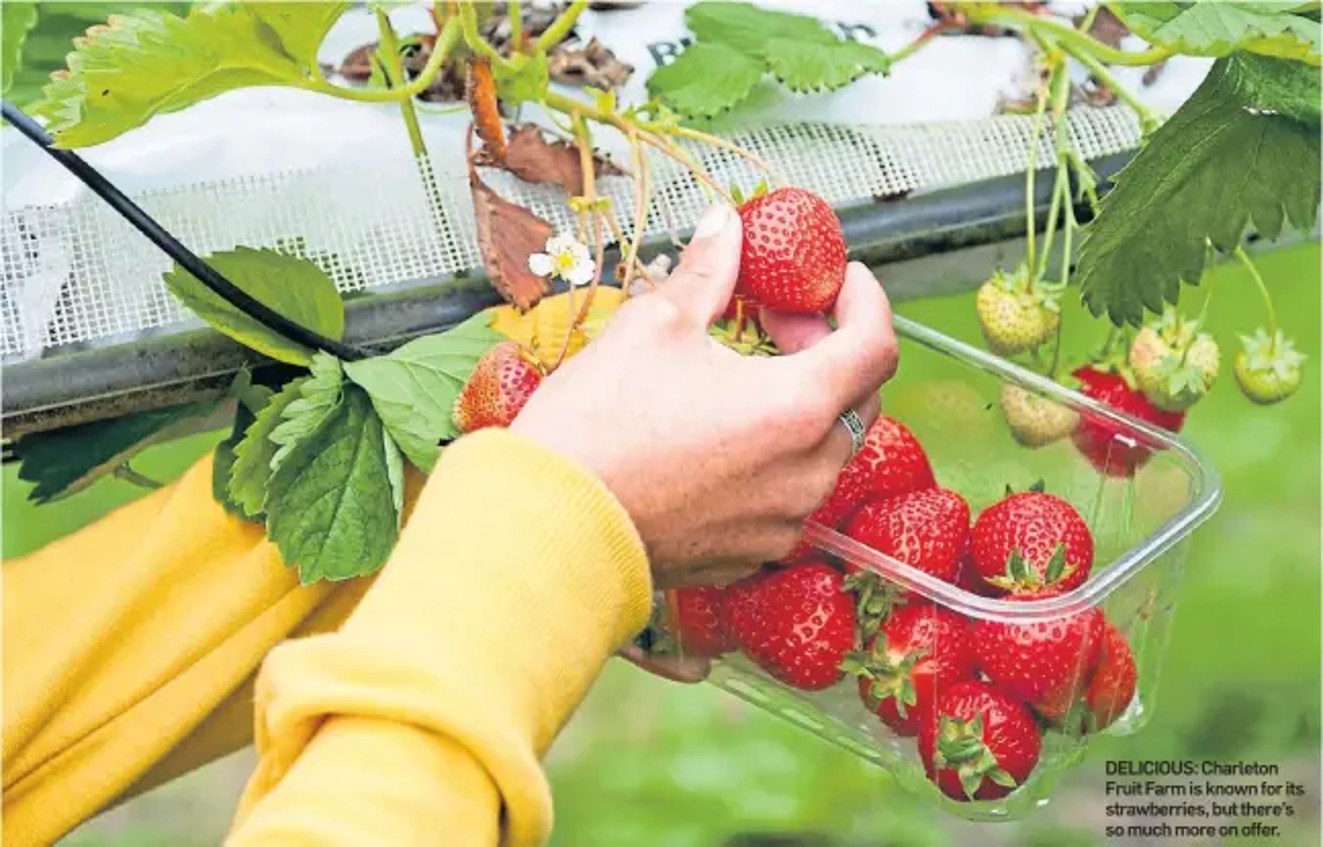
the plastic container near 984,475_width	12.7 cm
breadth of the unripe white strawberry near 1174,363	2.8 cm
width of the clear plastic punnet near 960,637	13.5 cm
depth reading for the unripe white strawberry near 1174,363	70.4 cm
